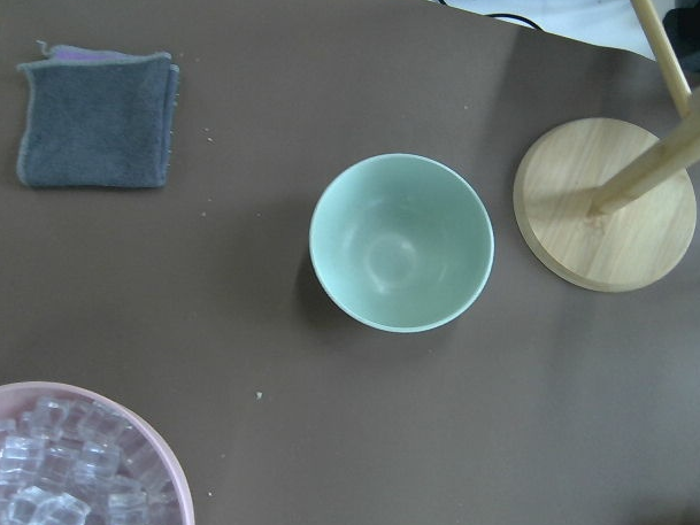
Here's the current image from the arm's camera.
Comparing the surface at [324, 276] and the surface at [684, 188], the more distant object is the surface at [684, 188].
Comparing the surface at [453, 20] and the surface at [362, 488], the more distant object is the surface at [453, 20].
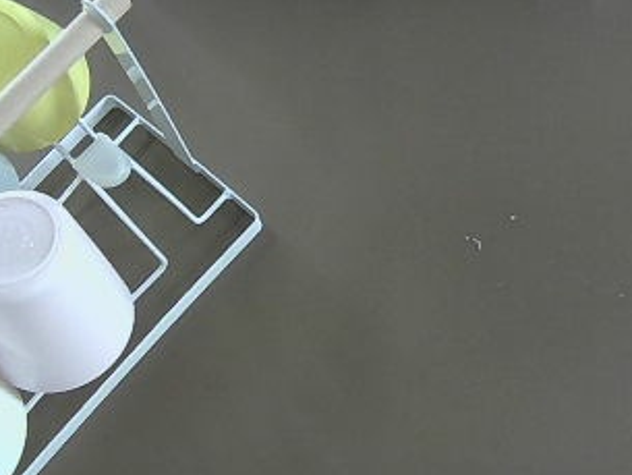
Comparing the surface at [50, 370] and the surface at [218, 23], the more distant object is the surface at [218, 23].
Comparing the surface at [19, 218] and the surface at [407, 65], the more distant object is the surface at [407, 65].
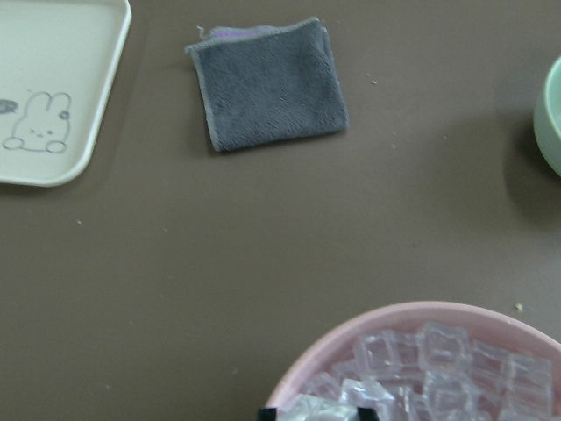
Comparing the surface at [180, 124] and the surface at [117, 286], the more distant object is the surface at [180, 124].
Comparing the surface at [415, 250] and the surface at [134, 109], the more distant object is the surface at [134, 109].
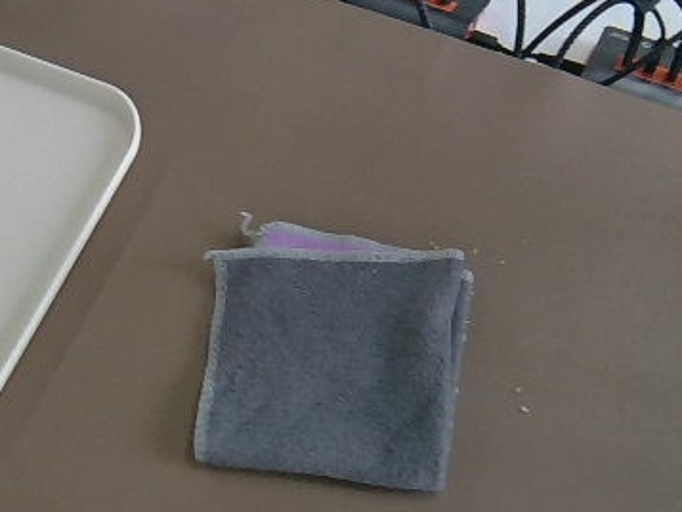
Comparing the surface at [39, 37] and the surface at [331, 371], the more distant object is the surface at [39, 37].
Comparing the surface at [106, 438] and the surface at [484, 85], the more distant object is the surface at [484, 85].
